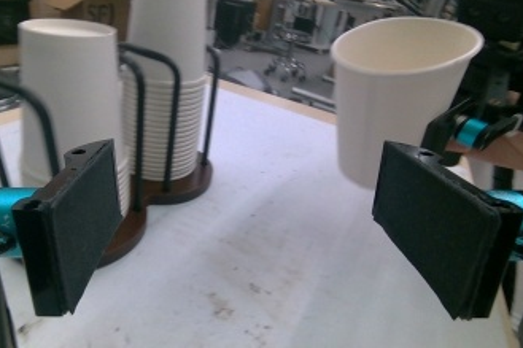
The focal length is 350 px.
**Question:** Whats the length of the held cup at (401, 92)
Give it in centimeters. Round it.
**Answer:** ~10 centimeters

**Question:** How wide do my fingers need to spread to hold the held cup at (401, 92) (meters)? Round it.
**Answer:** ~0.06 meters

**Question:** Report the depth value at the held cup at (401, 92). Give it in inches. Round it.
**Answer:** ~7 inches

